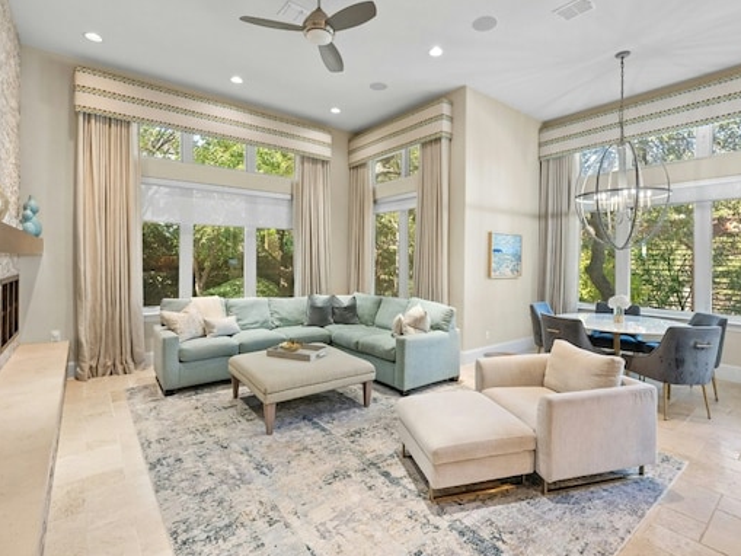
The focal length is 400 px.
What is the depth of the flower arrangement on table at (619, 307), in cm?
414.5
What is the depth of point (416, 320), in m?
4.30
